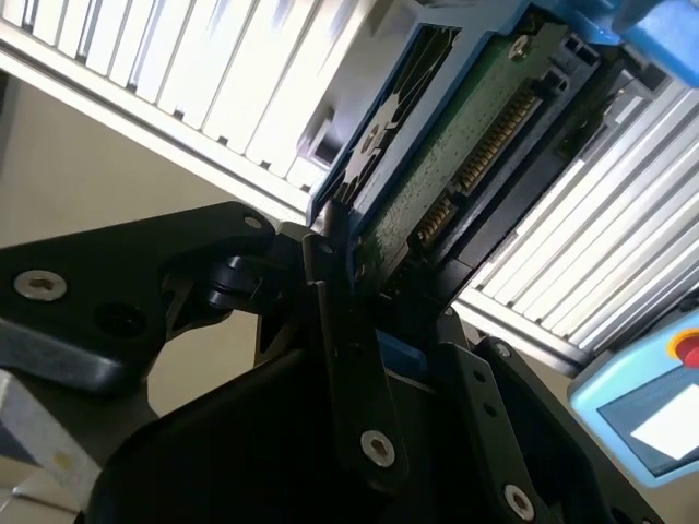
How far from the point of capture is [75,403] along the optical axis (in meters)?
0.06

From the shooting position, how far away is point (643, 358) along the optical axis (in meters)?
0.42

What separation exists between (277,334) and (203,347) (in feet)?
4.89

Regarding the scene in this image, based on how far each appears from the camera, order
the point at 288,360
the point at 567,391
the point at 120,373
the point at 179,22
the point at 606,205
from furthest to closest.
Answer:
the point at 567,391
the point at 606,205
the point at 179,22
the point at 288,360
the point at 120,373

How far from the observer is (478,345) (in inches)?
4.73

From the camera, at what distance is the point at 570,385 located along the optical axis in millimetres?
462

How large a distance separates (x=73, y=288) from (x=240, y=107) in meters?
0.32

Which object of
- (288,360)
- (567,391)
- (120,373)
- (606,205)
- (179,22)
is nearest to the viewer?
(120,373)

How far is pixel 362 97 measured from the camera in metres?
0.34

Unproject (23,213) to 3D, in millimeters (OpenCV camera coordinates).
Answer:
(-1026, -147, 1355)

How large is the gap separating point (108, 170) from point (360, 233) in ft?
4.41

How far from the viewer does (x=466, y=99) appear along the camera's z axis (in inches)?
4.57

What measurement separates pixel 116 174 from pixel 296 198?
1.09 meters

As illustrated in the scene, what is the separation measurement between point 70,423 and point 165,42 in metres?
0.35

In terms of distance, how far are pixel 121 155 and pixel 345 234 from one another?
4.256ft

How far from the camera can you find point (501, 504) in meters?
0.07

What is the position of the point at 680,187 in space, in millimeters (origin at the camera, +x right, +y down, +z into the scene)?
(287, -63, 368)

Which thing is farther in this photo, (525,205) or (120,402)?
(525,205)

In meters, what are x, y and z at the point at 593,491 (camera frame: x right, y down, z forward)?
(0.048, 0.045, 0.084)

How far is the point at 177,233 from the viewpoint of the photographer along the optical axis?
9.5cm

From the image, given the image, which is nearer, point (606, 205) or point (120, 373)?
point (120, 373)

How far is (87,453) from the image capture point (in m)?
0.06

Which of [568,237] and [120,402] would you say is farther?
[568,237]
